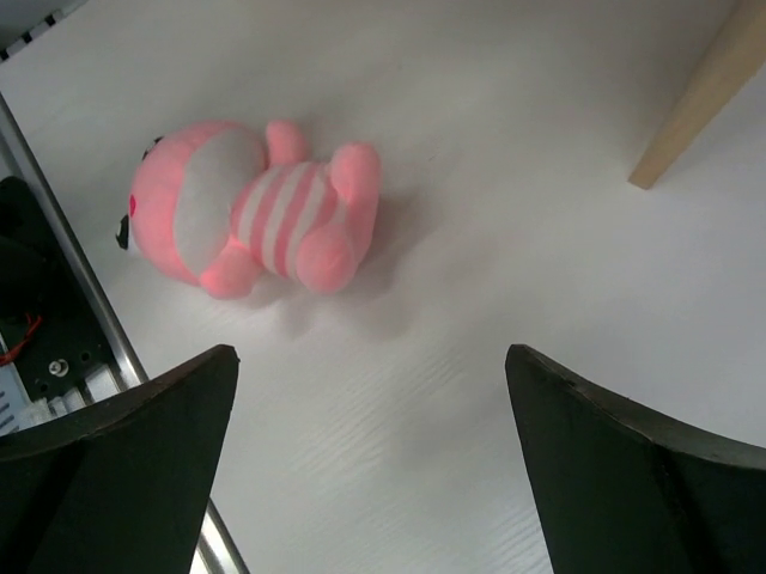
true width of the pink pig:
15.9 centimetres
